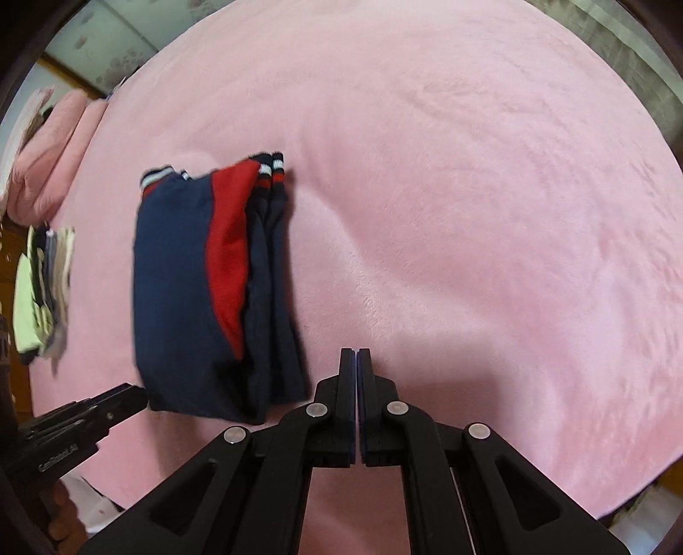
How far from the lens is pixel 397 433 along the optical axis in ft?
0.232
